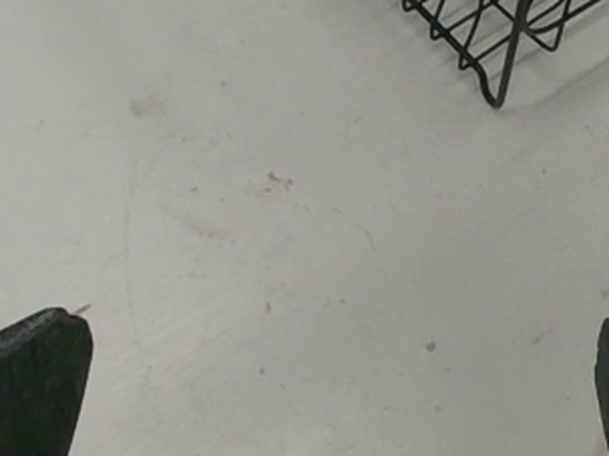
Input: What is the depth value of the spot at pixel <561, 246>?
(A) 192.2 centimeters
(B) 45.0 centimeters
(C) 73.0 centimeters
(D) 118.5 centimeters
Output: B
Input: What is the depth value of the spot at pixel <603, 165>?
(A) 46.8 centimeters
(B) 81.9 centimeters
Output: A
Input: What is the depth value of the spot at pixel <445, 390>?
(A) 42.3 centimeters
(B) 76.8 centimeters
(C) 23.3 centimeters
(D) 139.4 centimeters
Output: A
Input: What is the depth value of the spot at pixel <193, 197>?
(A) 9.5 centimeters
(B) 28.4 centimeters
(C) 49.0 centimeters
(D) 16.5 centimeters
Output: C
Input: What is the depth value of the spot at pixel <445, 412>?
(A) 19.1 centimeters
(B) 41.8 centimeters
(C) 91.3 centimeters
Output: B
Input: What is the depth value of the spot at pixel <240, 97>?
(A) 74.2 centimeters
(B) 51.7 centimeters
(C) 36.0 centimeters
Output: B
